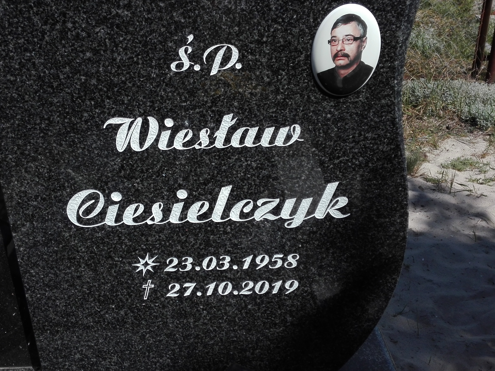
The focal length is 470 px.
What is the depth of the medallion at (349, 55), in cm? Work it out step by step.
Endpoints: (347, 3), (346, 95)
Actual size: about 12.2 cm
Size in pixels = sqrt((347 - 346)^2 + (95 - 3)^2) = 92 px
Depth = focal length * actual size / size in pixels = 470 * 12.2 / 92 = 62.3 cm
